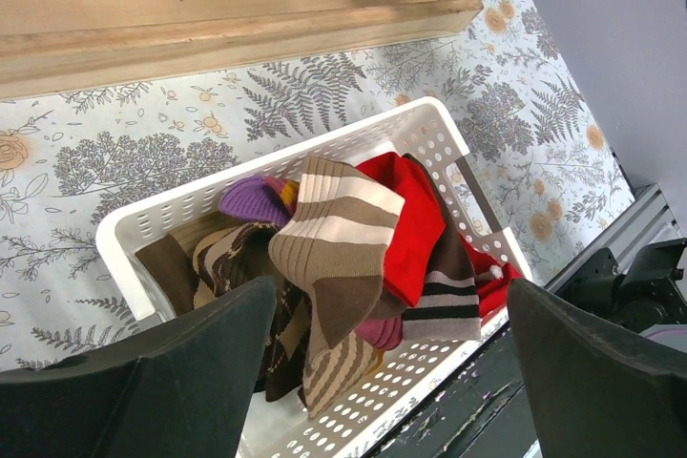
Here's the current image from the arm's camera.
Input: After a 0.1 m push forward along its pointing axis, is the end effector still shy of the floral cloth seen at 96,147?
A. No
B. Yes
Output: B. Yes
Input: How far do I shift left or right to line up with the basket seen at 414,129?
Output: Right 1.8 cm
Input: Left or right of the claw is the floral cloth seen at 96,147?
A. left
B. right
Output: A. left
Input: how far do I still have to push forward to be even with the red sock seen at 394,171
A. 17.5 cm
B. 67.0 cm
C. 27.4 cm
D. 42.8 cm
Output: A. 17.5 cm
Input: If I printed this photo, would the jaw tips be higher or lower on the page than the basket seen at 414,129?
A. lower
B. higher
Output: A. lower
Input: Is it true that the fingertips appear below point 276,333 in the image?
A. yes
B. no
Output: B. no
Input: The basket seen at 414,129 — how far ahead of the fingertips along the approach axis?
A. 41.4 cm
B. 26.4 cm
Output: B. 26.4 cm
